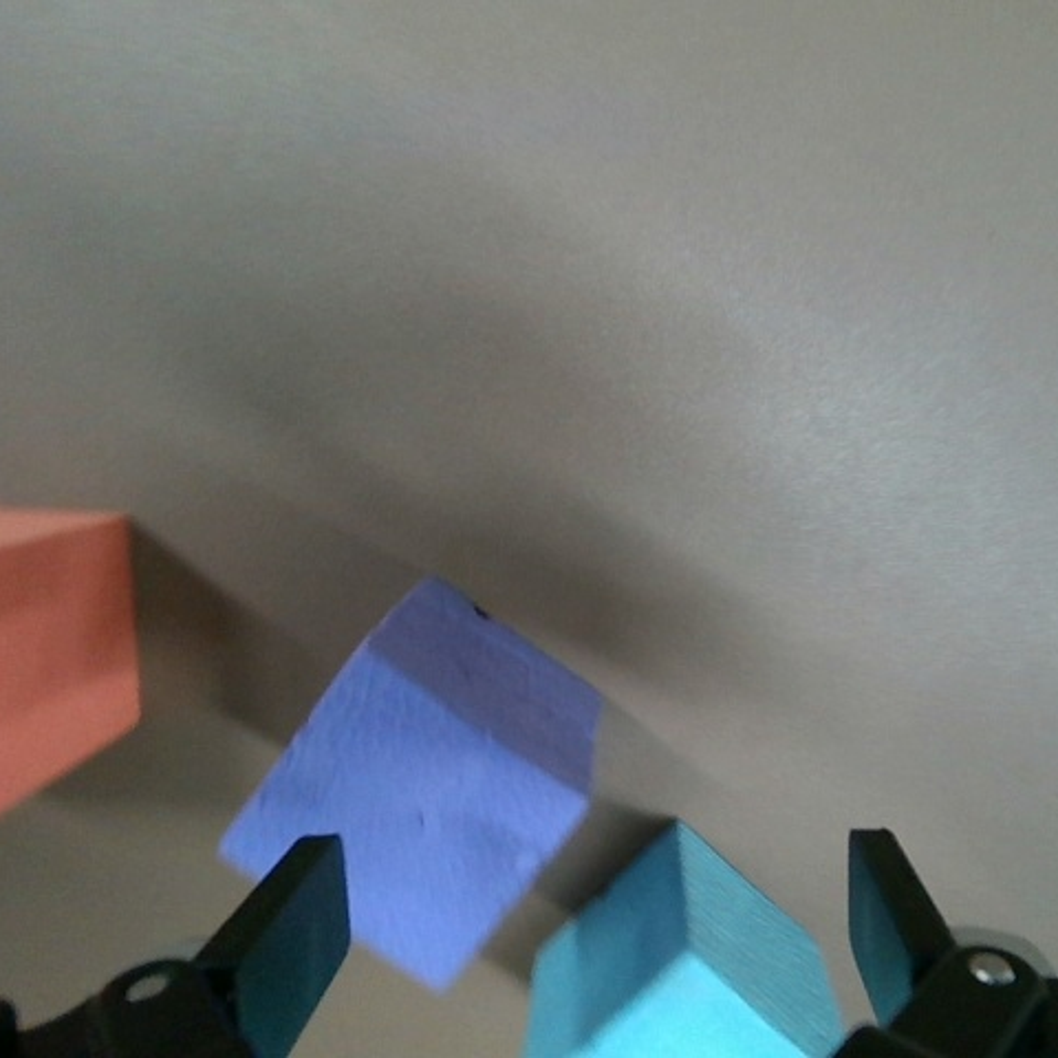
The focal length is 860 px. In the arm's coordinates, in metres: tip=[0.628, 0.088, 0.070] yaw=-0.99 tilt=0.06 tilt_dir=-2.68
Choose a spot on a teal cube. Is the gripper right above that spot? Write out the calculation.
Teal cube: pixel (684, 959)
Where the gripper would land: (615, 705)
Gap right in the image: about 0.017 m
Gap up in the image: about -0.040 m
Image right, in the arm's axes = (cos(yaw), sin(yaw)) = (cos(-0.99), sin(-0.99)) = (0.549, -0.836)
Image up, in the arm's axes = (-sin(yaw), cos(yaw)) = (0.836, 0.549)
Move = gap right * image right + gap up * image up = 0.017 * (0.549, -0.836) + (-0.040) * (0.836, 0.549) = (-0.024, -0.036) m
Goal = tip + move = (0.628, 0.088) + (-0.024, -0.036) = (0.604, 0.052) m
Length of the move = sqrt((-0.024)^2 + (-0.036)^2) = 0.043 m
Lined up (within 0.02 m)? 0.043 >= 0.02, so no
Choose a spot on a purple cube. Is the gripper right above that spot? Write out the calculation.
Purple cube: pixel (419, 805)
Where the gripper would land: (615, 705)
Gap right in the image: about -0.037 m
Gap up in the image: about 0.002 m
Image right, in the arm's axes = (cos(yaw), sin(yaw)) = (cos(-0.99), sin(-0.99)) = (0.549, -0.836)
Image up, in the arm's axes = (-sin(yaw), cos(yaw)) = (0.836, 0.549)
Move = gap right * image right + gap up * image up = -0.037 * (0.549, -0.836) + 0.002 * (0.836, 0.549) = (-0.019, 0.032) m
Goal = tip + move = (0.628, 0.088) + (-0.019, 0.032) = (0.609, 0.120) m
Length of the move = sqrt((-0.019)^2 + 0.032^2) = 0.037 m
Lined up (within 0.02 m)? 0.037 >= 0.02, so no
